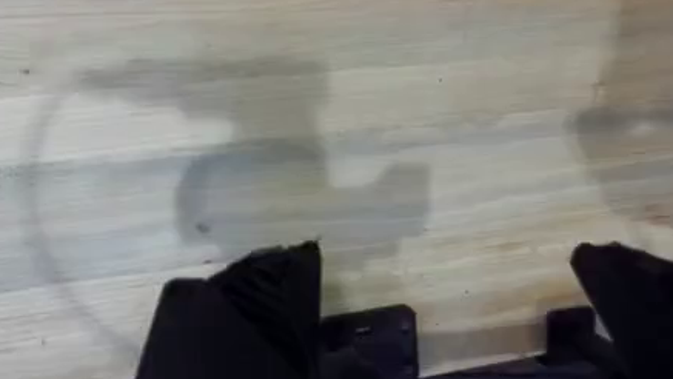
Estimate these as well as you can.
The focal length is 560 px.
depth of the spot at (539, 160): 48 cm
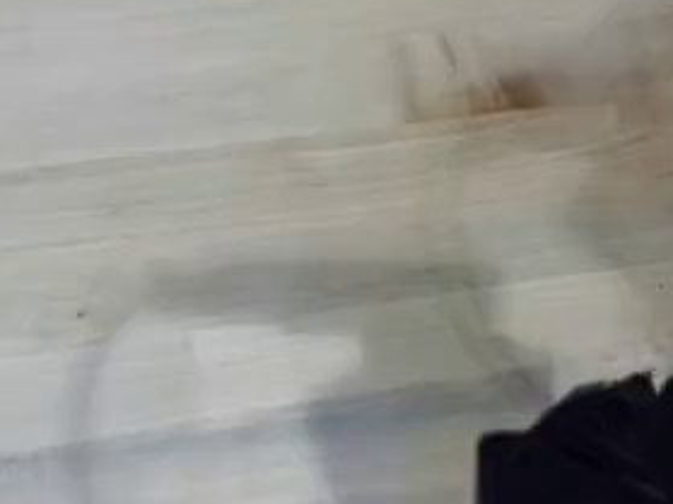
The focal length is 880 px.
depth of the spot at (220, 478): 45 cm
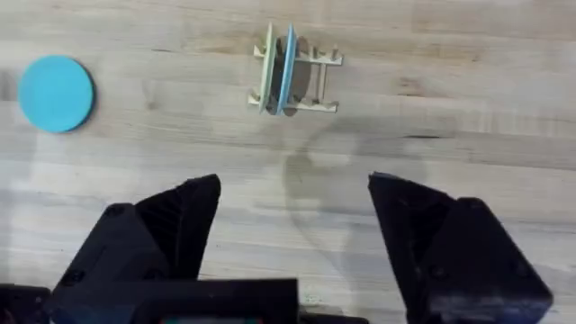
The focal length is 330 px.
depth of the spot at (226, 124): 49 cm
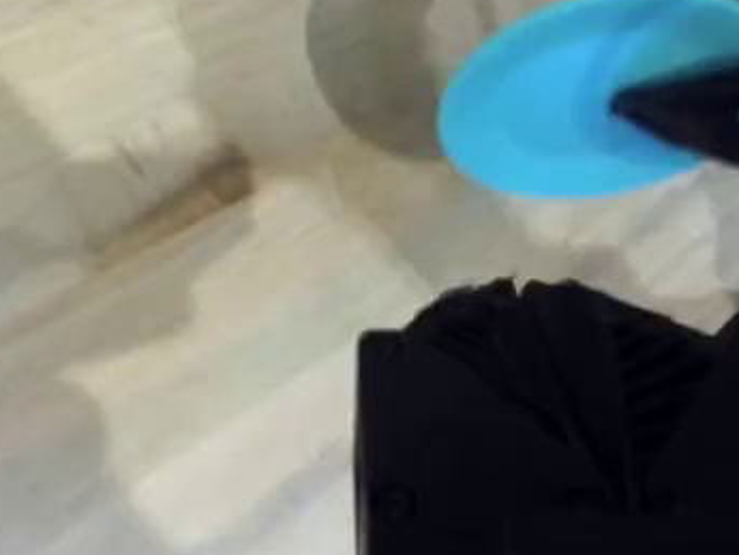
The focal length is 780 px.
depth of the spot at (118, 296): 30 cm
